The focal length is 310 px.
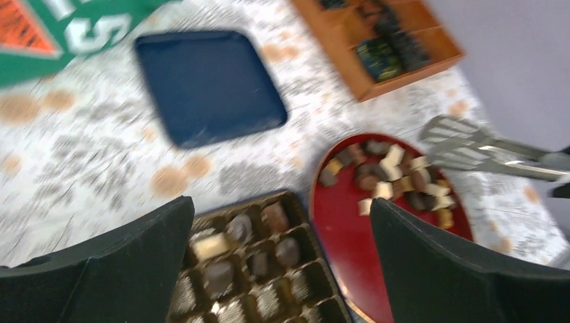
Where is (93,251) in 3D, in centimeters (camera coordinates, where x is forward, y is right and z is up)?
(8.1, -5.0, -2.3)

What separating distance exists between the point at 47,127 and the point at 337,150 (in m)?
0.371

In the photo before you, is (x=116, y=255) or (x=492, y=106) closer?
(x=116, y=255)

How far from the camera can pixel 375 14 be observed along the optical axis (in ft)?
1.912

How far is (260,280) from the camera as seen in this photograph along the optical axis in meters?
0.347

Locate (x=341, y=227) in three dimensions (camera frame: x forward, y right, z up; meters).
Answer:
(0.444, 0.079, -0.094)

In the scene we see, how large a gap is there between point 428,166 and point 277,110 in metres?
0.277

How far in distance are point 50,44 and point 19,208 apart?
185 millimetres

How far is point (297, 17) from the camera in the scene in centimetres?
60.2

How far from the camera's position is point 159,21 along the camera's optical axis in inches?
18.55

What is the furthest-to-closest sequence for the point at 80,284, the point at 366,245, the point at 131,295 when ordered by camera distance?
the point at 366,245
the point at 131,295
the point at 80,284

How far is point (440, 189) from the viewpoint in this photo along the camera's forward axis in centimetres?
50.9

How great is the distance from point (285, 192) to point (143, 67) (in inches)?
10.09

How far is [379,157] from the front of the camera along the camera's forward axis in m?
0.522

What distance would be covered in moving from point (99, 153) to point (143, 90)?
0.104 metres

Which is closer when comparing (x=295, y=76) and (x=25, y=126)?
(x=25, y=126)

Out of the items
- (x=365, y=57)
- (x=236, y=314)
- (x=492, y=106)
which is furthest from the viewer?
(x=492, y=106)

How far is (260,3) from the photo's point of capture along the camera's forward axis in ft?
1.898

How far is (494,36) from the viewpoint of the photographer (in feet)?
2.456

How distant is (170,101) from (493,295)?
0.424 meters

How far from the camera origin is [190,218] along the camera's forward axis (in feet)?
0.480

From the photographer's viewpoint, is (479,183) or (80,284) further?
(479,183)

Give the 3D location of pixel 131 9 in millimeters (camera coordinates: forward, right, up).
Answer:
(406, -201, 198)
